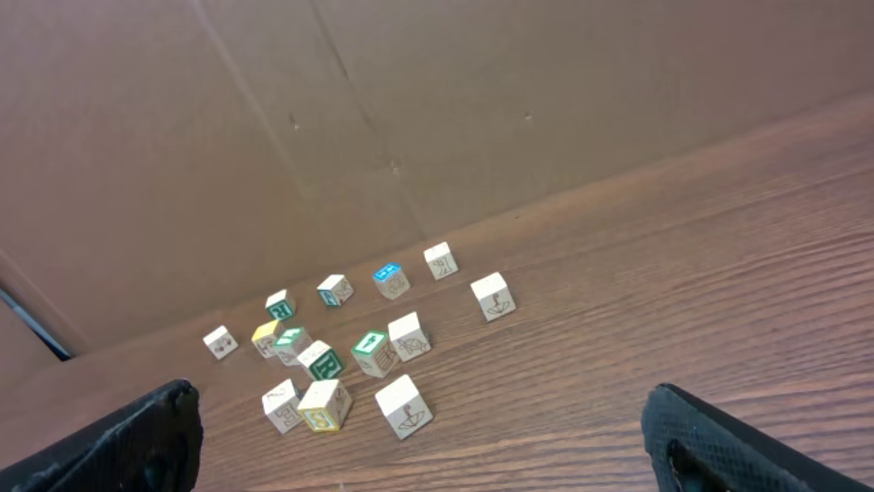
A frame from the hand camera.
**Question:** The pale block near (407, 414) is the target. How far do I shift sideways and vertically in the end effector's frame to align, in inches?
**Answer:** left 0.8 / down 7.2

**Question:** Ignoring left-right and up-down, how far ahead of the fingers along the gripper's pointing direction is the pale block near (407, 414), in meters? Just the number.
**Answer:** 0.178

